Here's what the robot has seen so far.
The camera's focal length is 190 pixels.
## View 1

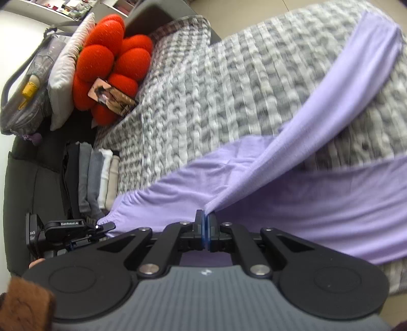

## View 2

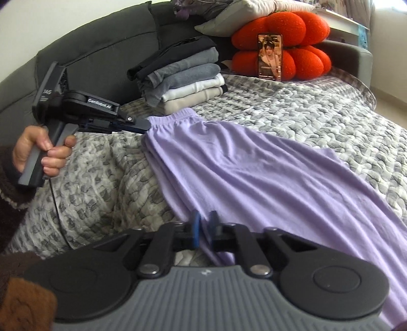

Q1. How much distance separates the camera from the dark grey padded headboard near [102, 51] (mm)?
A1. 522 millimetres.

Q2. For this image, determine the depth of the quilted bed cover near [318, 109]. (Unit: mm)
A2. 272 millimetres.

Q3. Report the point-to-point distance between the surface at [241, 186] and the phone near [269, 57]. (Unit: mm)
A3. 434 millimetres.

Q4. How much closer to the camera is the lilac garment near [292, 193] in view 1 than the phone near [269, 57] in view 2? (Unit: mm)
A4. 224 millimetres.

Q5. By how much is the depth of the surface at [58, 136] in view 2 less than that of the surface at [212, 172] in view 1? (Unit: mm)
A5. 81 millimetres.

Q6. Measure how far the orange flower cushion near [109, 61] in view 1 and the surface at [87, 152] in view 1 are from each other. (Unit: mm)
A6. 267 millimetres.

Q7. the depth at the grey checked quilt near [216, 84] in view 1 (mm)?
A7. 302 millimetres.

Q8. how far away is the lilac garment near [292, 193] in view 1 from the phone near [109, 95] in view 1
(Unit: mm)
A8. 498 millimetres.

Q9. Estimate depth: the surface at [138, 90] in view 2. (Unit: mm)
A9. 606 millimetres.

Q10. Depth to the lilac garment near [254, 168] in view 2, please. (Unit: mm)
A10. 185 millimetres.

